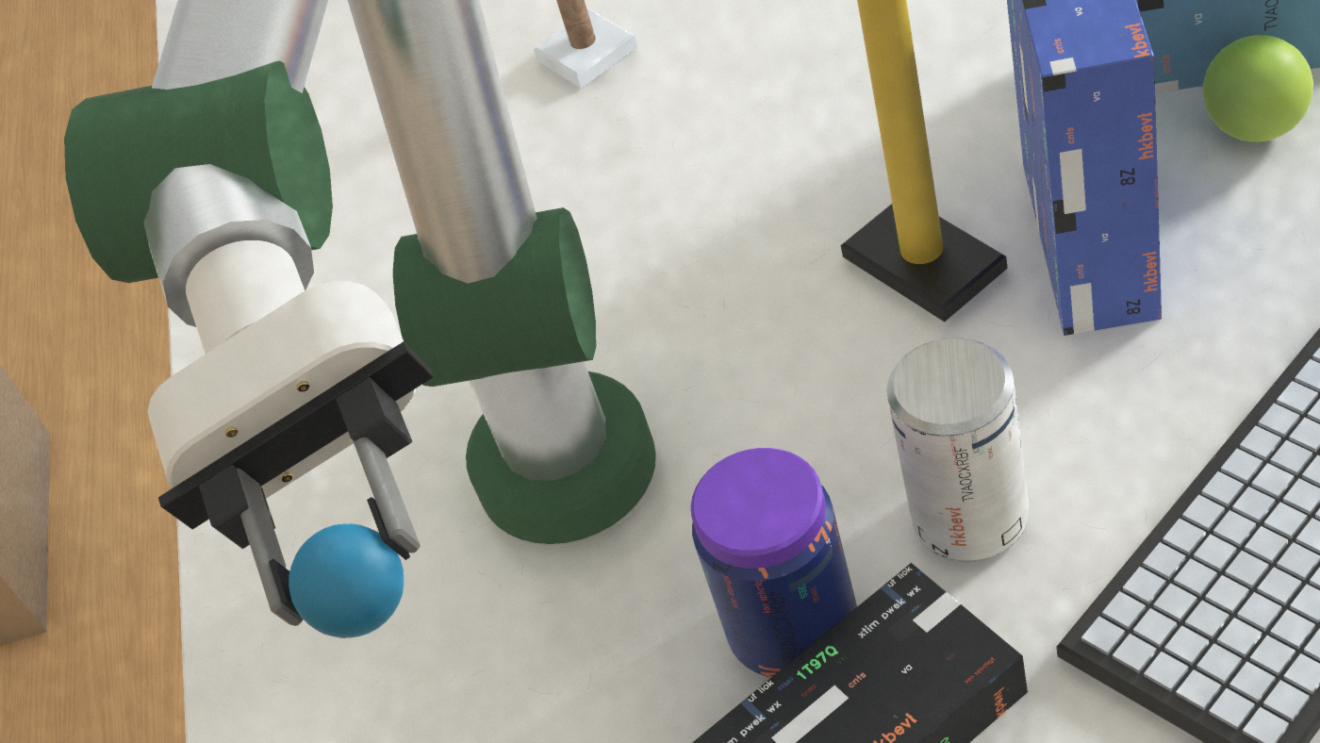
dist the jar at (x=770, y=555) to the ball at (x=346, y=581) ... 31.4 centimeters
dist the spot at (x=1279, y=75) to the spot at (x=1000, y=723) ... 45.5 centimeters
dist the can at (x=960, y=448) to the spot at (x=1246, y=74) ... 36.1 centimeters
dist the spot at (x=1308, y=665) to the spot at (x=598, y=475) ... 40.4 centimeters
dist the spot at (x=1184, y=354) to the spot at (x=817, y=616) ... 29.5 centimeters
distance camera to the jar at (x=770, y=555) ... 97.3 centimeters
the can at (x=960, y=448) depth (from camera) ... 100.4 centimeters
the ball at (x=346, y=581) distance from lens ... 70.9 centimeters
